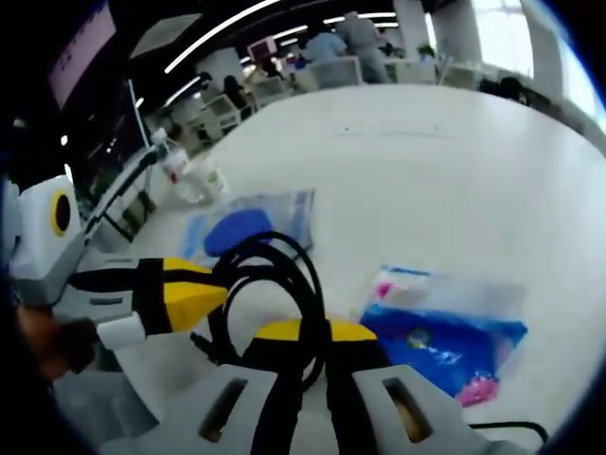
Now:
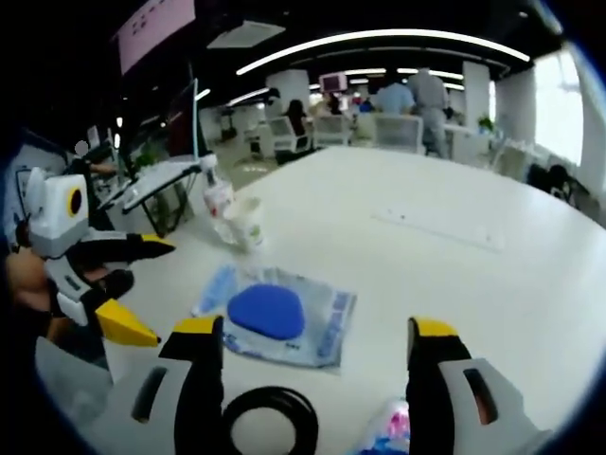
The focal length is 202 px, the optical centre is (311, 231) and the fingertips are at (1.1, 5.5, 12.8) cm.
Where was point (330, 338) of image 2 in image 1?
[297, 226]
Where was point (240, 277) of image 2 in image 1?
[209, 218]
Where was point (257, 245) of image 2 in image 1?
[219, 190]
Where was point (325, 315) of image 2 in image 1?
[288, 212]
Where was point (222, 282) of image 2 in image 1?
[196, 230]
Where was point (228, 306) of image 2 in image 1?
[205, 244]
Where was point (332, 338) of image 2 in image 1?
[299, 225]
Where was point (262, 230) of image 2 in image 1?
[221, 175]
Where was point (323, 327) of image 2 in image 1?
[288, 221]
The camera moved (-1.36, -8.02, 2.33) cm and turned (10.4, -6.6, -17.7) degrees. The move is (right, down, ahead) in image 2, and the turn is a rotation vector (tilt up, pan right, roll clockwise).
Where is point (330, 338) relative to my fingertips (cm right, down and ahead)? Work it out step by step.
Match in image 1: (297, 226)
Lens distortion: too large to triangulate
Estimated depth: about 19.2 cm
Right of the camera: about 1.9 cm
Down from the camera: about 11.4 cm
Offset = (right, down, depth) - fingertips = (1.9, 11.4, 19.2) - (1.1, 5.5, 12.8) = (0.8, 5.9, 6.4) cm
Between the fingers? no
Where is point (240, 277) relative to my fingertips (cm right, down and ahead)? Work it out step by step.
Match in image 1: (209, 218)
Lens distortion: too large to triangulate
Estimated depth: about 29.4 cm
Right of the camera: about -11.2 cm
Down from the camera: about 7.1 cm
Offset = (right, down, depth) - fingertips = (-11.2, 7.1, 29.4) - (1.1, 5.5, 12.8) = (-12.3, 1.6, 16.6) cm
Between the fingers? no
